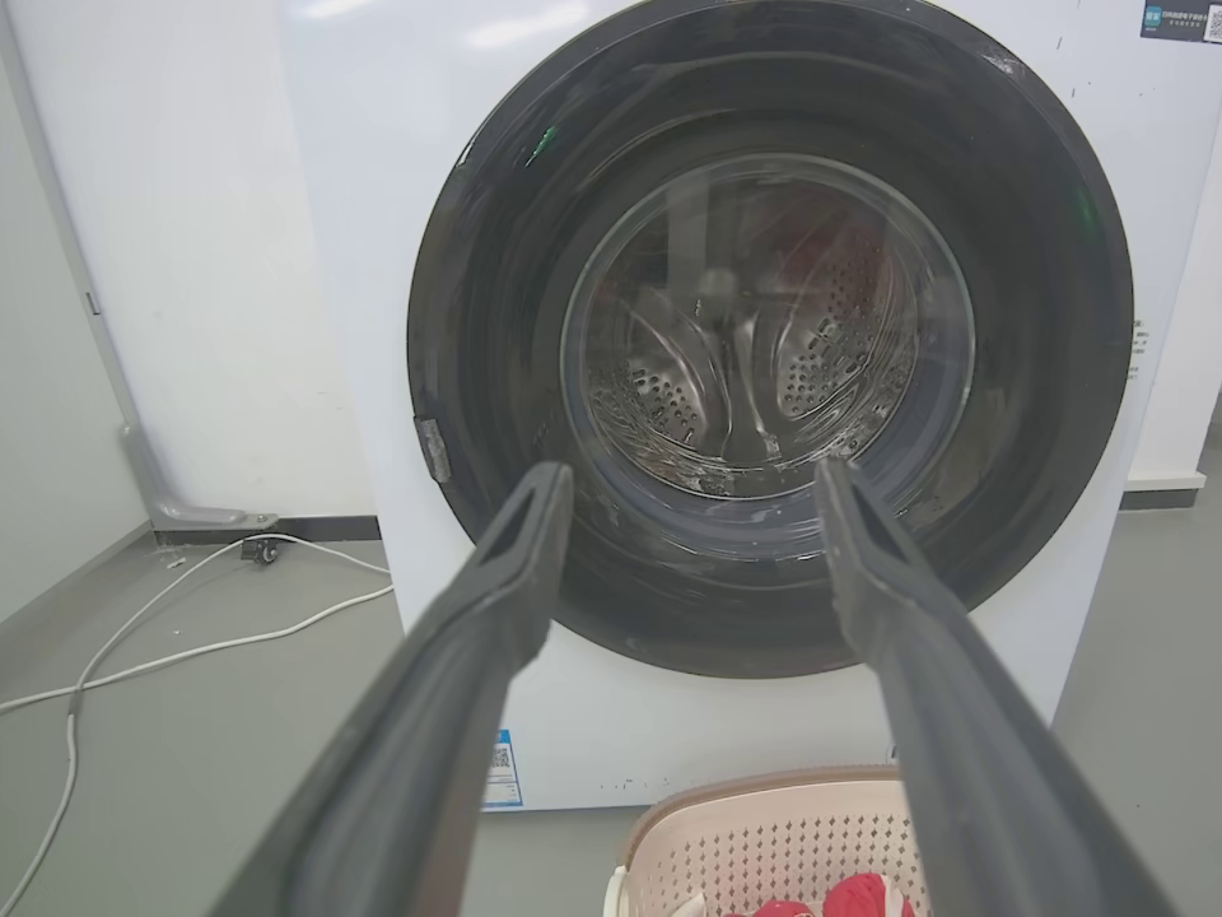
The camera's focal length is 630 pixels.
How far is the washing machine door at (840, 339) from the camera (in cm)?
41.7
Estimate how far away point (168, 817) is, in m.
0.651
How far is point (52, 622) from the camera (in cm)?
94.1
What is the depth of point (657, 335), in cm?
48.8
